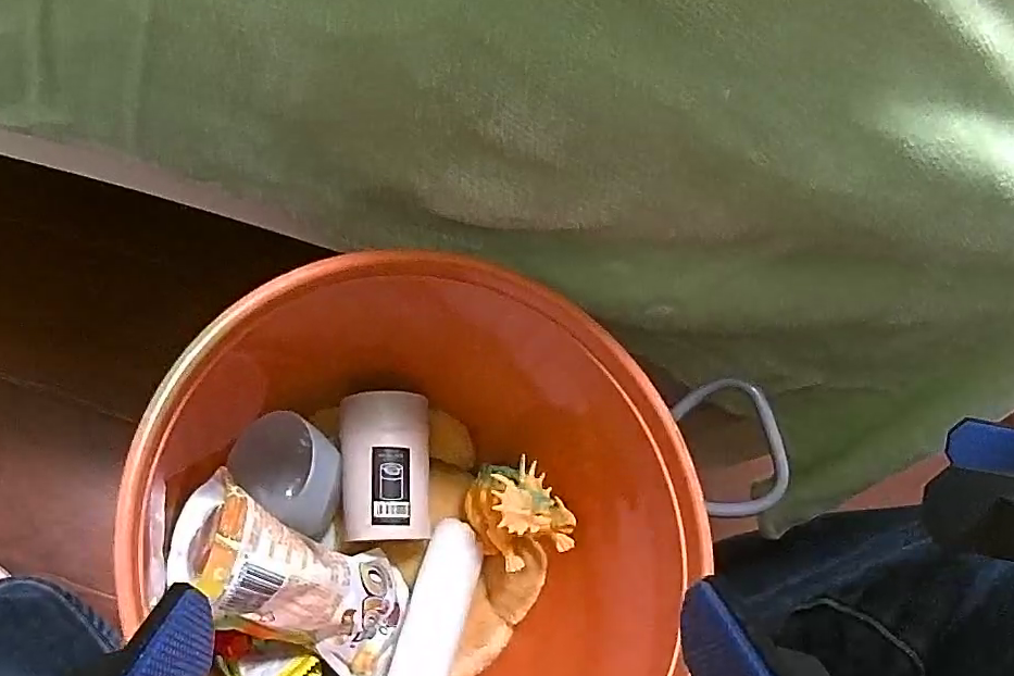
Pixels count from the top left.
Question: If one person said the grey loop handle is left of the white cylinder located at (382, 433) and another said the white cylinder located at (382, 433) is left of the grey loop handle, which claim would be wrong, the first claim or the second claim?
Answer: The first claim

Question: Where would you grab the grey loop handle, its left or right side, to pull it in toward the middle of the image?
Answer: Left

